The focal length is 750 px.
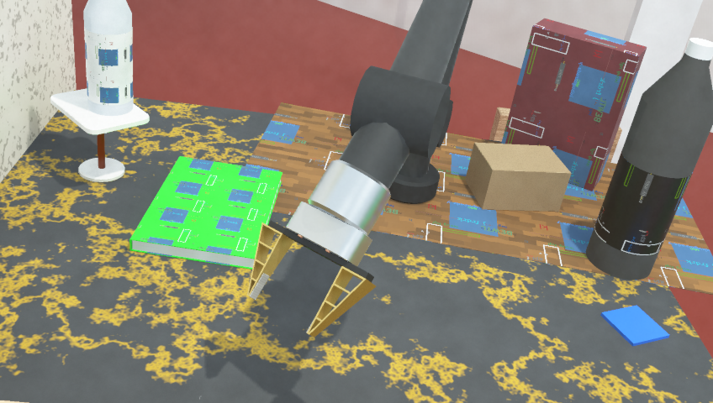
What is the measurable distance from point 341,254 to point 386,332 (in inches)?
8.59

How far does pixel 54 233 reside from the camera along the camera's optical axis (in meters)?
0.897

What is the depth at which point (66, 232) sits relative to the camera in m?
0.904

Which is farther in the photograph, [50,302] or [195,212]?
[195,212]

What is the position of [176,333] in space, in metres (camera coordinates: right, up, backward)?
(-0.187, -0.138, -0.779)

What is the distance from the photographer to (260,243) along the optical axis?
689 mm

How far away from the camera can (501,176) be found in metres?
1.066

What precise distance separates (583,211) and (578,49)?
24.2 centimetres

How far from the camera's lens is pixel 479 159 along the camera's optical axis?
1.105 metres

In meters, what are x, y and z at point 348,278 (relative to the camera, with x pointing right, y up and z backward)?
(-0.007, -0.067, -0.652)

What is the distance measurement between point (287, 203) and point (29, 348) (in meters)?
0.399

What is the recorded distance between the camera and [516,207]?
1.100m

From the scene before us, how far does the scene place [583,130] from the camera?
45.59 inches

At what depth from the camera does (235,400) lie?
0.712 metres

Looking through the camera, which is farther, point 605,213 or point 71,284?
point 605,213

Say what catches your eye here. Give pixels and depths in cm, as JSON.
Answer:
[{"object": "box", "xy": [573, 96], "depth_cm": 114.5}, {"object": "tile", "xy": [635, 325], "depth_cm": 89.7}, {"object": "bottle", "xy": [655, 166], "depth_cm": 90.5}]

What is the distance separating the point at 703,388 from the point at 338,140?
64.7 centimetres

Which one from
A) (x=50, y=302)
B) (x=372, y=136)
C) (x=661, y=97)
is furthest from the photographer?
(x=661, y=97)
